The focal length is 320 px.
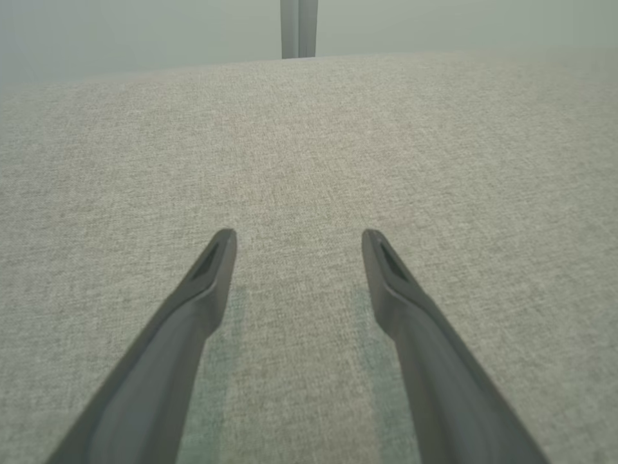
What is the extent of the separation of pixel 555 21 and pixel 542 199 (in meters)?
0.790

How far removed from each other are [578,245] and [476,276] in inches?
2.21

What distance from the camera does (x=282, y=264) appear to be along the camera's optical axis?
0.129 m

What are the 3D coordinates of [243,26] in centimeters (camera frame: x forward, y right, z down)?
(52.9, -11.4, -36.4)

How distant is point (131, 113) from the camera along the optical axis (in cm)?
20.9

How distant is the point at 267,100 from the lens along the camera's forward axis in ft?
0.727

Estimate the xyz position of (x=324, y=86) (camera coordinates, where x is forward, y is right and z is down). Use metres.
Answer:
(0.238, 0.012, -0.113)

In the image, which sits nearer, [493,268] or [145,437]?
[145,437]

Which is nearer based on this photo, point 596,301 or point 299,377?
point 299,377

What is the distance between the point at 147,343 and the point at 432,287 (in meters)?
0.102

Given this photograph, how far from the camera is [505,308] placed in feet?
0.401

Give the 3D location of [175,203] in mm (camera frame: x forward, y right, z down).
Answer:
(149, -65, -14)

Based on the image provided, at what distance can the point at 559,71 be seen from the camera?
0.275m

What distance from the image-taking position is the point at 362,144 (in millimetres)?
185

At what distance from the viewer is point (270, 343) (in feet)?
0.359

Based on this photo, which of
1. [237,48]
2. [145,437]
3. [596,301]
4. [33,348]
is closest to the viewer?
[145,437]

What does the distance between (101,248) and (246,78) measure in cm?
18.3

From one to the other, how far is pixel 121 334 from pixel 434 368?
102 mm

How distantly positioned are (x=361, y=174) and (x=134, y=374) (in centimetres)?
13.7

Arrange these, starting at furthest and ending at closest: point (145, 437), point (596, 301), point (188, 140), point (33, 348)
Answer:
point (188, 140) > point (596, 301) > point (33, 348) > point (145, 437)

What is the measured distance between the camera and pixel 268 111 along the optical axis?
21.0 cm

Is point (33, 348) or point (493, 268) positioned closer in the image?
point (33, 348)

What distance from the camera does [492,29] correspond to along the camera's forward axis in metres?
0.649
